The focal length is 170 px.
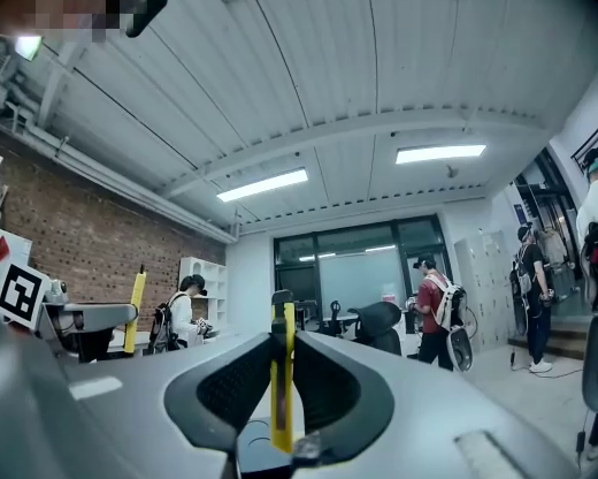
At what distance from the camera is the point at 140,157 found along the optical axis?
5.135 feet

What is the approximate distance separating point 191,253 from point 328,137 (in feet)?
9.452

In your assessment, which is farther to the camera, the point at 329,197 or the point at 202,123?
the point at 329,197

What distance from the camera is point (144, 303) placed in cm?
177.8

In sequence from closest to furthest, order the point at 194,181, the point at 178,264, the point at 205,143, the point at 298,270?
the point at 205,143 → the point at 194,181 → the point at 178,264 → the point at 298,270

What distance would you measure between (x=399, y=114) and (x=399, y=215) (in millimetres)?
2196

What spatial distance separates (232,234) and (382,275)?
3224 millimetres

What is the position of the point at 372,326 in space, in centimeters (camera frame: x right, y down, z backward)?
(32.8, 37.9, -69.0)

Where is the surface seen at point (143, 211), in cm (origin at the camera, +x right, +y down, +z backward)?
(-230.8, -44.9, -199.2)

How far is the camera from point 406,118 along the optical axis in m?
1.391

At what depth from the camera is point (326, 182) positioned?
2.636m

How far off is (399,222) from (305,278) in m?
2.272

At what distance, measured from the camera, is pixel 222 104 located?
1287 millimetres

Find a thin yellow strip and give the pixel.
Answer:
[281, 389]

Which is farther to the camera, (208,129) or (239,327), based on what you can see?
(239,327)

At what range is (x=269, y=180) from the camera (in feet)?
6.223

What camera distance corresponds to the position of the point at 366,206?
318.7 centimetres

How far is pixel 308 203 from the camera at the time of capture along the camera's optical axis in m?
3.201
